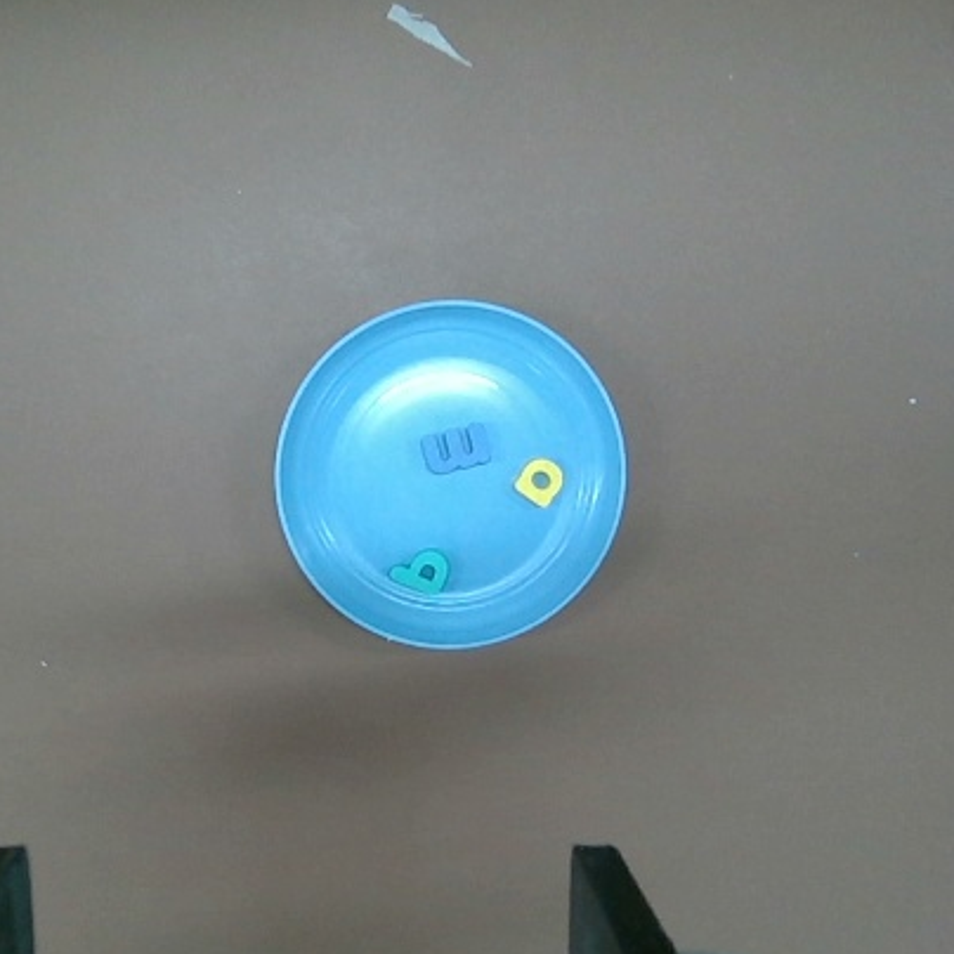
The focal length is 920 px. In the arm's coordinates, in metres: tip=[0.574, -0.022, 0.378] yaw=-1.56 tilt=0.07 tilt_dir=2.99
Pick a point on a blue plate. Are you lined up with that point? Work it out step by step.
Blue plate: at (452, 456)
Where the gripper would land: (351, 523)
Error right in the picture ≈ 0.059 m
Error up in the picture ≈ 0.037 m
Picture right, in the arm's axes = (cos(yaw), sin(yaw)) = (cos(-1.56), sin(-1.56)) = (0.011, -1.000)
Picture up, in the arm's axes = (-sin(yaw), cos(yaw)) = (1.000, 0.011)
Move = error right × picture right + error up × picture up = 0.059 × (0.011, -1.000) + 0.037 × (1.000, 0.011) = (0.038, -0.059) m
Target = tip + move = (0.574, -0.022) + (0.038, -0.059) = (0.612, -0.081) m
Length of the move = √(0.038² + (-0.059)²) = 0.070 m
Lined up (within 0.02 m)? 0.070 ≥ 0.02, so no
